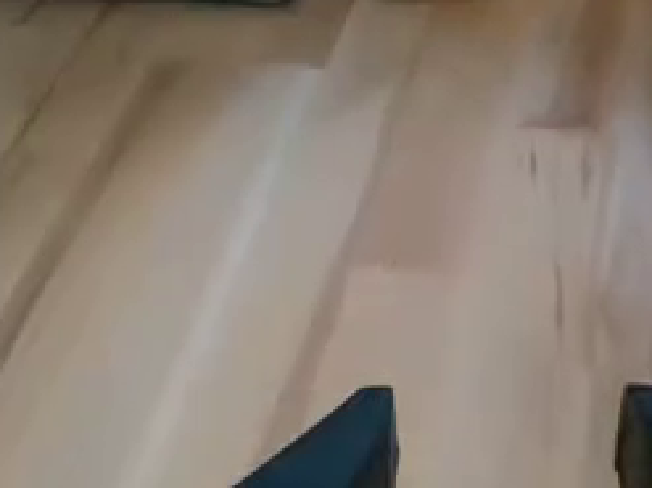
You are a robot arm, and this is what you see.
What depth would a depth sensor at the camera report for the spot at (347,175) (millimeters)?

358

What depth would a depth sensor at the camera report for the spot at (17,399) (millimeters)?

313

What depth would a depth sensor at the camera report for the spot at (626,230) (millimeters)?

319

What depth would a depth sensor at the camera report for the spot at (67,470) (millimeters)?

293

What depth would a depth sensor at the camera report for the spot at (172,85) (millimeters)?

410

